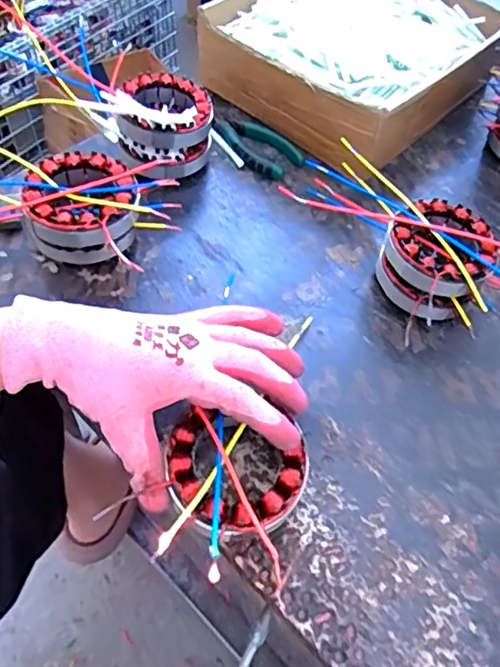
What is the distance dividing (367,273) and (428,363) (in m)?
0.094

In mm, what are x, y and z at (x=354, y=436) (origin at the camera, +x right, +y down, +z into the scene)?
(74, 70, 407)

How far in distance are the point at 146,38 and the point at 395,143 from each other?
95.5 centimetres

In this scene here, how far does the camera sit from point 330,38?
52.6 centimetres

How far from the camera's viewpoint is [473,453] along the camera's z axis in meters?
0.405

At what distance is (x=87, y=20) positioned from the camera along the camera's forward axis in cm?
114.0

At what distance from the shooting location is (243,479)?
38.4 centimetres

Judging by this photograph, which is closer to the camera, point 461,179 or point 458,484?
point 458,484

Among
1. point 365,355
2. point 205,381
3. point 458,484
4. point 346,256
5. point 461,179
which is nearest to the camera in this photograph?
point 205,381

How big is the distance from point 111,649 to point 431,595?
0.603m

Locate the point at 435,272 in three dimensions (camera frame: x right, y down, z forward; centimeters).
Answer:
(13.9, -4.7, 41.1)

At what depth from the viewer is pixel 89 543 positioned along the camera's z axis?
28.42 inches

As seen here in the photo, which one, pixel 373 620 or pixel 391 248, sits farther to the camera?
pixel 391 248

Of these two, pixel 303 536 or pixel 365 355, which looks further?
pixel 365 355

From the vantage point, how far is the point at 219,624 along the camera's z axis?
73.0cm

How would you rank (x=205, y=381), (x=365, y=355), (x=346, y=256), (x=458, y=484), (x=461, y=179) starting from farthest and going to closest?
1. (x=461, y=179)
2. (x=346, y=256)
3. (x=365, y=355)
4. (x=458, y=484)
5. (x=205, y=381)

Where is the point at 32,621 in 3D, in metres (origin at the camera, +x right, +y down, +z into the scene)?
(-0.292, 0.382, 0.849)

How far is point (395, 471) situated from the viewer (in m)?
0.395

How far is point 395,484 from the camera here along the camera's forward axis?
390 millimetres

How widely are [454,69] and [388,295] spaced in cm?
25.8

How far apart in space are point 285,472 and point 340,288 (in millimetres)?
180

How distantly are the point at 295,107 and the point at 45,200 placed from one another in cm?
25.7

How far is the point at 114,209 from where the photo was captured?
41.5cm
